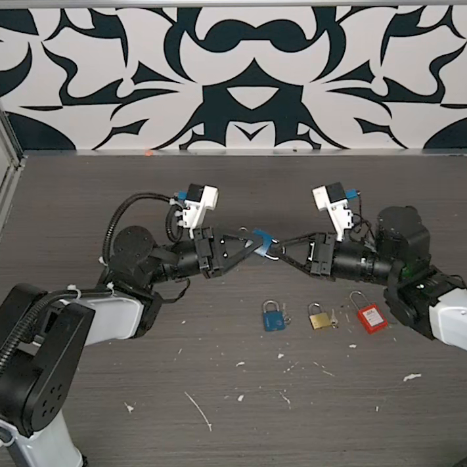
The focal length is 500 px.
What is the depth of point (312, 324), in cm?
95.0
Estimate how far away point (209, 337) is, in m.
0.94
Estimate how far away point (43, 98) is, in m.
1.15
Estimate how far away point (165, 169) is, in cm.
124.8
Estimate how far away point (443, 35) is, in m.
1.04
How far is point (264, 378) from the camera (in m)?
0.90
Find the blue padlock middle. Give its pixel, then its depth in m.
(274, 320), 0.950 m
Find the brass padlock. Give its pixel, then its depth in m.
(318, 318), 0.965 m
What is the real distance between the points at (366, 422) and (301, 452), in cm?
12.3
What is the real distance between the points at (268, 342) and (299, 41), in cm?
62.3
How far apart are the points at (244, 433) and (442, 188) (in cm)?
76.2
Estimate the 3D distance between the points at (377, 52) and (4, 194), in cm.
93.6
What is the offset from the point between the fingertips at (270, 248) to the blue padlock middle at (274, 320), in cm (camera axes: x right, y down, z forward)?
2.3, 15.1, 17.3
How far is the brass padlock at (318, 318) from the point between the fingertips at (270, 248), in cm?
26.6
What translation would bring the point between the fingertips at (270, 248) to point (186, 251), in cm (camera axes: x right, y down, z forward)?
-12.9, 0.3, -2.3
